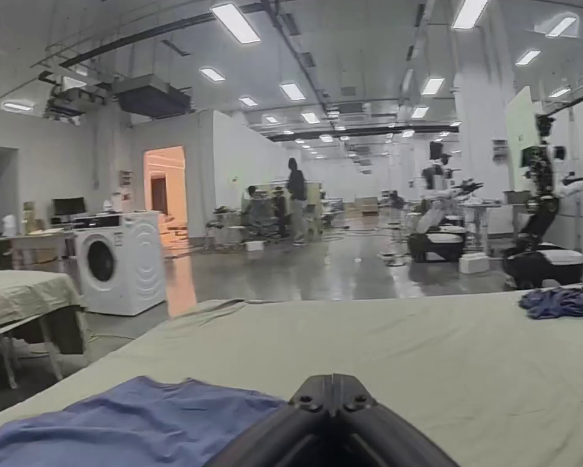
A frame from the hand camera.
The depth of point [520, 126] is 3.65 meters.
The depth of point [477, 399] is 0.51 meters.
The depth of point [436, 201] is 4.15 meters.
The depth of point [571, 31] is 5.67 meters.
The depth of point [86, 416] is 0.50 meters.
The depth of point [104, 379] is 0.69 meters.
